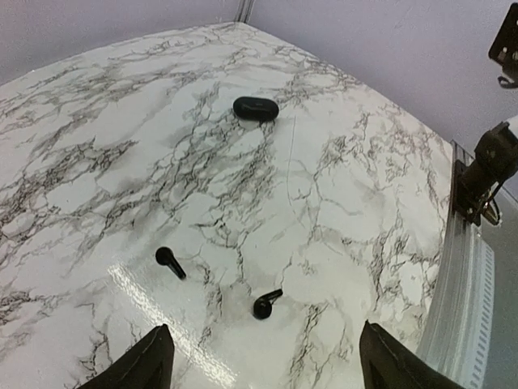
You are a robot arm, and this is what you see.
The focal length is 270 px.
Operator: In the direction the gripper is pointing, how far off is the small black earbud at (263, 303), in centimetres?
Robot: Around 9.3 centimetres forward.
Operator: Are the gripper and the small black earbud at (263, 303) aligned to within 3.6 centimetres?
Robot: Nope.
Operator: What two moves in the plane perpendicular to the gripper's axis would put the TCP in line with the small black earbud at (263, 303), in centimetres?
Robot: The gripper should go 0.2 centimetres left and 7.5 centimetres down.
